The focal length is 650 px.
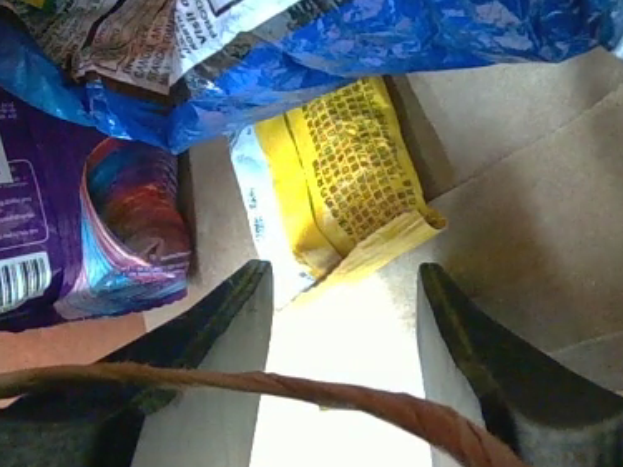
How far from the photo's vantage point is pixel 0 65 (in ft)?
0.630

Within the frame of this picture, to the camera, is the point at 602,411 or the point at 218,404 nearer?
the point at 602,411

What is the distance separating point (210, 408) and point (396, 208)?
71 millimetres

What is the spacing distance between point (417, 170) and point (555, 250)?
41 millimetres

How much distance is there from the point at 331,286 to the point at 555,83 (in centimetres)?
8.0

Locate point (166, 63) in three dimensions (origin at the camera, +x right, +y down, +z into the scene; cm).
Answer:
(-3.8, -4.5, 17.3)

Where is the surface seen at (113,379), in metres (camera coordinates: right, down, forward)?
(-0.025, 0.018, 0.085)

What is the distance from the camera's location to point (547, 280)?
127mm

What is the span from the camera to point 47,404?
0.241 ft

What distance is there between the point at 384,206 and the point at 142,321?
146mm

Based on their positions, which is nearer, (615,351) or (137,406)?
(137,406)

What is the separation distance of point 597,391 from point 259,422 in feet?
0.493

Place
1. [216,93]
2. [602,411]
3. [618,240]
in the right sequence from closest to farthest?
[602,411] → [618,240] → [216,93]

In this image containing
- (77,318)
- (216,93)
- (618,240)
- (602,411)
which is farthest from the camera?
(77,318)

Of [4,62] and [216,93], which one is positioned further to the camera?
[4,62]

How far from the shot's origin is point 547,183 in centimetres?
12.5

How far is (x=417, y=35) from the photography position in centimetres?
10.5

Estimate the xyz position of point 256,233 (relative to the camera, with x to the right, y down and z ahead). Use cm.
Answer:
(-1.5, 0.0, 18.7)

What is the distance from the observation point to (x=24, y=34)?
0.195 meters

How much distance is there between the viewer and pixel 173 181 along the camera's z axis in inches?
9.43

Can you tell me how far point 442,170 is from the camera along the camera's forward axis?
0.481 ft

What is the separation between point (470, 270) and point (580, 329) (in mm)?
28

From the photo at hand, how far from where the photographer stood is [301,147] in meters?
0.169
